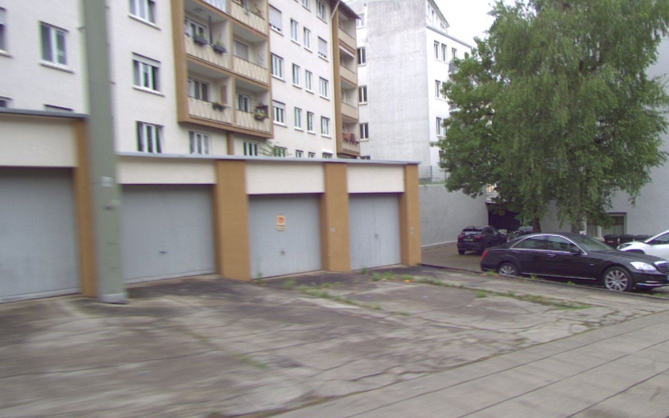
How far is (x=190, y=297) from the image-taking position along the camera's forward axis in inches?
347

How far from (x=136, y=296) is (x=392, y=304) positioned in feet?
14.7

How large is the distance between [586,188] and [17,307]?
19.9 m

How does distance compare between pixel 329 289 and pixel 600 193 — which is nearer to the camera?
pixel 329 289

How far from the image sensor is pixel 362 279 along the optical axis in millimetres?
11837

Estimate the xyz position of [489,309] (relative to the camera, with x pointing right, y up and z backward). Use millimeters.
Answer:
(2622, -1627, -8222)

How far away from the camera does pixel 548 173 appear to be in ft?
60.8

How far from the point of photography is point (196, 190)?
478 inches

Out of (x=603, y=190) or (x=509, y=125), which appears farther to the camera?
(x=603, y=190)

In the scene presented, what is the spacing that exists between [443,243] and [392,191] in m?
20.1

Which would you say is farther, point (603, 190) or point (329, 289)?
point (603, 190)

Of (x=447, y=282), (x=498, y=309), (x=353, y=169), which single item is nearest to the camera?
(x=498, y=309)

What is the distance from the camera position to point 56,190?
8.80 meters

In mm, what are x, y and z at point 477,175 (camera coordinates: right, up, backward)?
(6488, 1443, -22247)

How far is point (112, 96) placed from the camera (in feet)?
27.3

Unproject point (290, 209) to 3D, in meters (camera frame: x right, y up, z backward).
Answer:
(-1.20, -0.01, -13.69)

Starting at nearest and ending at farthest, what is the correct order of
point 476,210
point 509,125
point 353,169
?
1. point 353,169
2. point 509,125
3. point 476,210

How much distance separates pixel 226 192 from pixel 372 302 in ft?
16.5

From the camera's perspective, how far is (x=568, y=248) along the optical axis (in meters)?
12.5

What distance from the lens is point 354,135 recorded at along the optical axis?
133ft

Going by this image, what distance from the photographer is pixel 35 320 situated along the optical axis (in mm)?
6635

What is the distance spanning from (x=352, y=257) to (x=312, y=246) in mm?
1466

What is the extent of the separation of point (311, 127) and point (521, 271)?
24.0m
